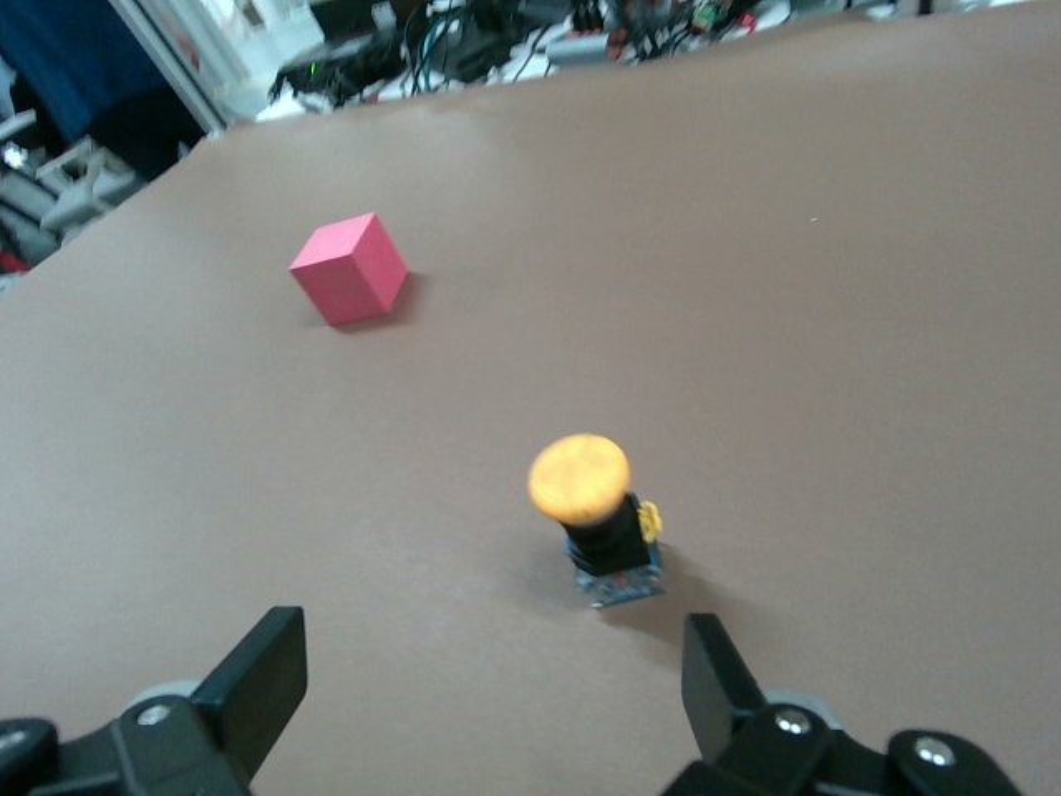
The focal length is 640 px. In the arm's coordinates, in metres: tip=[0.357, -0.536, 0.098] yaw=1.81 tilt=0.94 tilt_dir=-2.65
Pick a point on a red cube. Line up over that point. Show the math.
Red cube: pixel (352, 272)
Where the gripper would land: (605, 773)
Offset right in the image ≈ -0.154 m
Offset up in the image ≈ 0.349 m
Image right, in the arm's axes = (cos(yaw), sin(yaw)) = (cos(1.81), sin(1.81)) = (-0.237, 0.972)
Image up, in the arm's axes = (-sin(yaw), cos(yaw)) = (-0.972, -0.237)
Move = offset right * image right + offset up * image up = -0.154 * (-0.237, 0.972) + 0.349 * (-0.972, -0.237) = (-0.303, -0.232) m
Goal = tip + move = (0.357, -0.536) + (-0.303, -0.232) = (0.054, -0.768) m
Length of the move = sqrt((-0.303)^2 + (-0.232)^2) = 0.382 m
Lined up already (within 0.02 m)? 0.382 >= 0.02, so no
